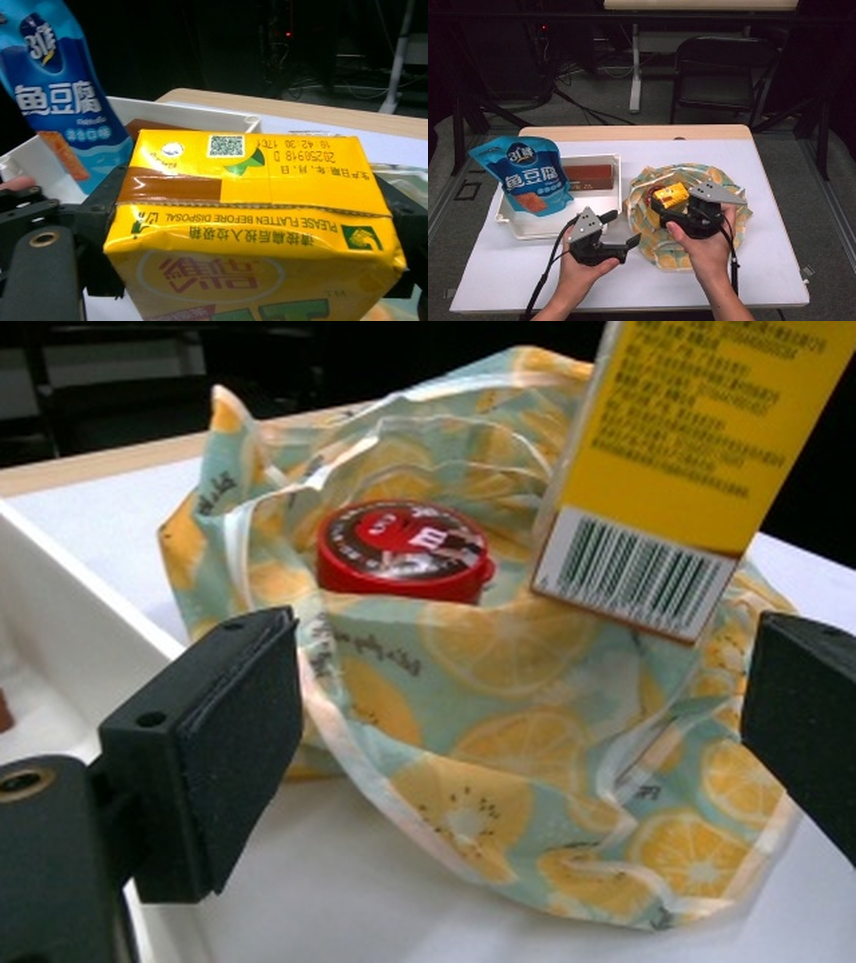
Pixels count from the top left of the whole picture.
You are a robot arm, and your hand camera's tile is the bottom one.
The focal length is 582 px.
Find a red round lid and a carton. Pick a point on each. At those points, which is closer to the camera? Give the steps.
Red round lid: at (404, 554), depth ≈ 20.6 cm
Carton: at (699, 458), depth ≈ 11.2 cm
Comparison: 11.2 < 20.6
Closer to the camera: carton
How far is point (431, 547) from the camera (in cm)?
21.2
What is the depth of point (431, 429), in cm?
28.2
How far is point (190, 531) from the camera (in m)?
0.186
